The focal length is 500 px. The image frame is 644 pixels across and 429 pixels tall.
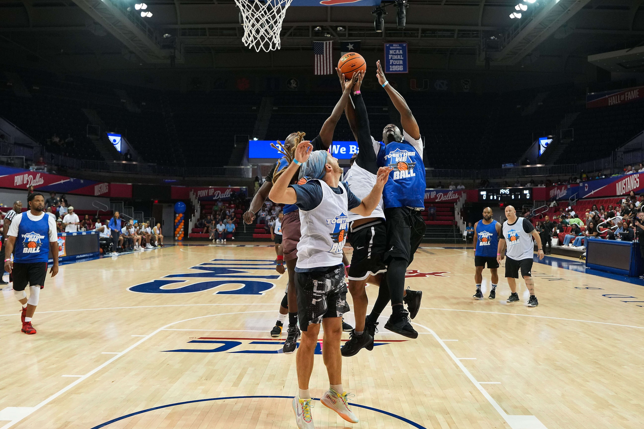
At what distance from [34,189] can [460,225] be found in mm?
23137

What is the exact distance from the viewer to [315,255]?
3.68 m

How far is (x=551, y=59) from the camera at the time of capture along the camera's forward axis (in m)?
35.2

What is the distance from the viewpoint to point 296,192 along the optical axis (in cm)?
344

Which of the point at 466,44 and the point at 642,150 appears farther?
the point at 466,44

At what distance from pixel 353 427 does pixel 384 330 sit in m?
3.29

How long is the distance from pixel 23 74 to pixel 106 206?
35.5 ft

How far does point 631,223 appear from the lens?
15282mm

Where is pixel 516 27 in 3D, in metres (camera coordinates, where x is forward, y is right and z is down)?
(26.52, 10.21, -9.81)

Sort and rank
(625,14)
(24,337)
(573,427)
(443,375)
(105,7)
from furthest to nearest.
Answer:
(625,14) → (105,7) → (24,337) → (443,375) → (573,427)

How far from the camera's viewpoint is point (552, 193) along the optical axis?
2834 cm

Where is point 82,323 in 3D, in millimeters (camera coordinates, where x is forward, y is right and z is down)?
(7343, -3496, 1588)

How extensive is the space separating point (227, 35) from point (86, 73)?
42.8 ft

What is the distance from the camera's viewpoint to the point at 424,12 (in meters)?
26.5

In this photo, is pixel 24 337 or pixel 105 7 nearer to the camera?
pixel 24 337

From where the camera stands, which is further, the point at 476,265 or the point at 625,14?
the point at 625,14

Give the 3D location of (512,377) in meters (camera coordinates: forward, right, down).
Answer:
(4.84, 1.83, 1.57)

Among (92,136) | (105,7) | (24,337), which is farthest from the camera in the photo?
(92,136)

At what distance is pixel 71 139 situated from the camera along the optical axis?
29519 mm

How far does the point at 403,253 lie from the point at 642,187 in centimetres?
2201

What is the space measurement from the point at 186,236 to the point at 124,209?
170 inches

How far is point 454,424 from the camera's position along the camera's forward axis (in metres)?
3.71

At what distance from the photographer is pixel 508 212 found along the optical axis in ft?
30.3
